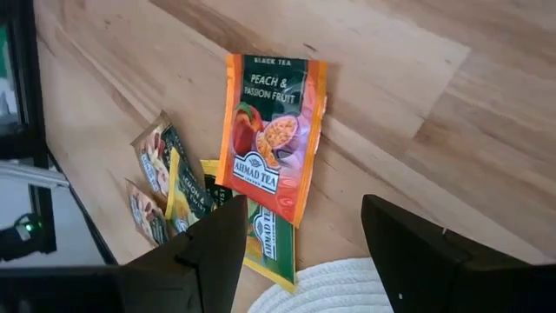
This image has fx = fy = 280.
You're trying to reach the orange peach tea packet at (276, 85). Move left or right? left
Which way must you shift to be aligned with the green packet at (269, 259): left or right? left
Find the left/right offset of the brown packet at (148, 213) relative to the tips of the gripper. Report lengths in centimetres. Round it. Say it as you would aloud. left by thirteen centimetres
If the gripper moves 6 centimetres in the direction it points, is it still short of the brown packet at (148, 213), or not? yes
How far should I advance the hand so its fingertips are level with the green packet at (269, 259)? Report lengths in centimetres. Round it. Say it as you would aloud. three centimetres
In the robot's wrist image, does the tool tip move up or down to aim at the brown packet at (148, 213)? down
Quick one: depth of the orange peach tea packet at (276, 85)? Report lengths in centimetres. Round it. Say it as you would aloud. thirteen centimetres
